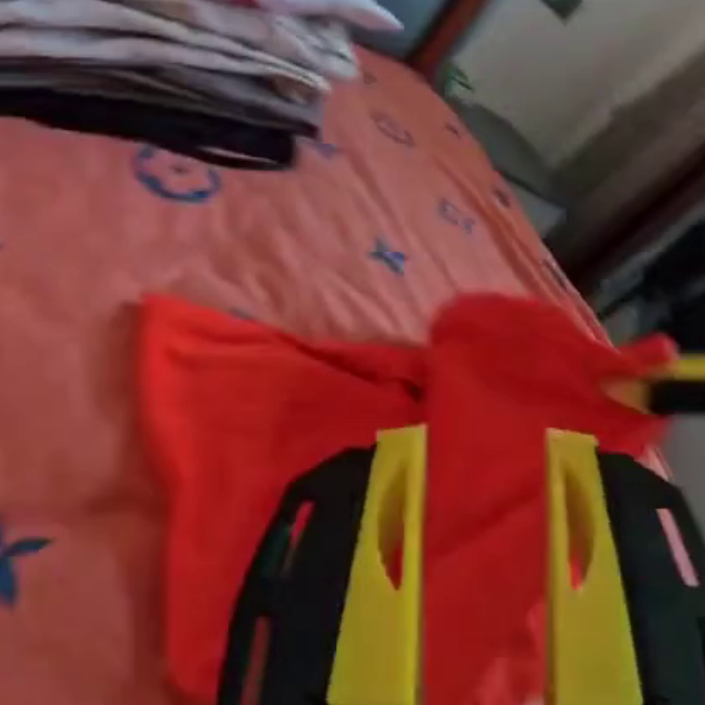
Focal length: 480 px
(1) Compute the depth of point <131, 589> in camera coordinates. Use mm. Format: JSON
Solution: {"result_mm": 154}
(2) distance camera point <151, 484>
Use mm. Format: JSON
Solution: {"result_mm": 184}
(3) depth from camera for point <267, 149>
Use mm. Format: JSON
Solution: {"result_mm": 373}
